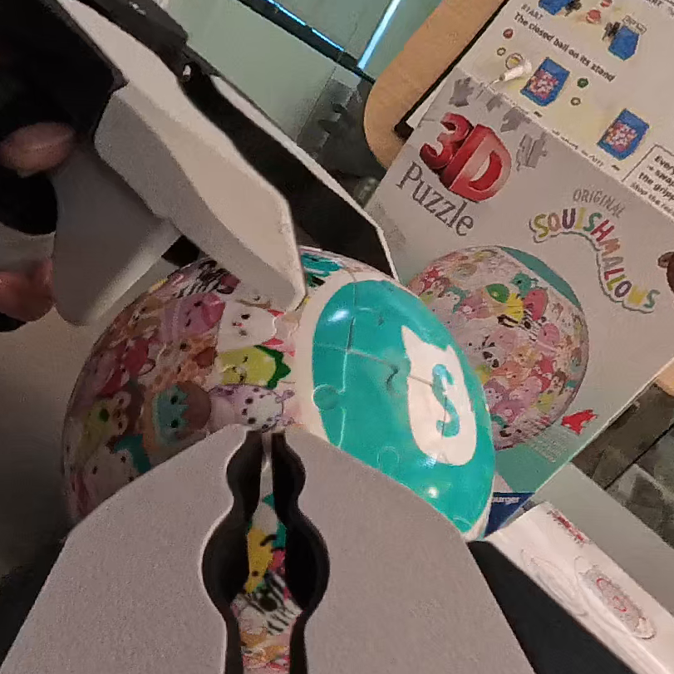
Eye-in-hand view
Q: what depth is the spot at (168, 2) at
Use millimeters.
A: Roughly 3396 mm.
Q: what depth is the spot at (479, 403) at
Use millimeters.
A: Roughly 186 mm.
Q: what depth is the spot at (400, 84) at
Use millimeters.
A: Roughly 540 mm.
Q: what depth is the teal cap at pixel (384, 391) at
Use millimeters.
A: Roughly 156 mm.
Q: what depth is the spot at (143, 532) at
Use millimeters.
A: Roughly 92 mm.
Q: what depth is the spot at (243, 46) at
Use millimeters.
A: Roughly 4424 mm.
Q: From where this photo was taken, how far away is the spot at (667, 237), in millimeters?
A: Depth: 370 mm.
